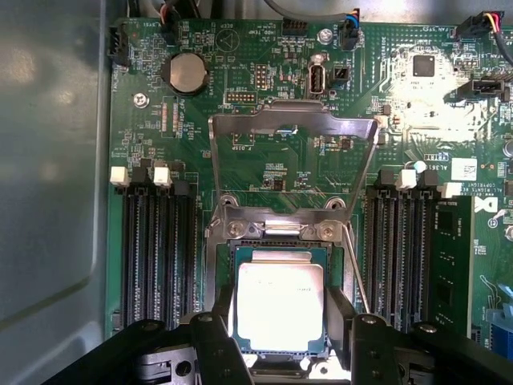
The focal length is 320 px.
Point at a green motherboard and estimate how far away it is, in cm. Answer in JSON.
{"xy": [377, 73], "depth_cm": 16.4}
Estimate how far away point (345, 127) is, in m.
0.114
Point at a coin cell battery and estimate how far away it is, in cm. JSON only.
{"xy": [186, 73], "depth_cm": 16.0}
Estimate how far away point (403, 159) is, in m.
0.164
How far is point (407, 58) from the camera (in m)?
0.164
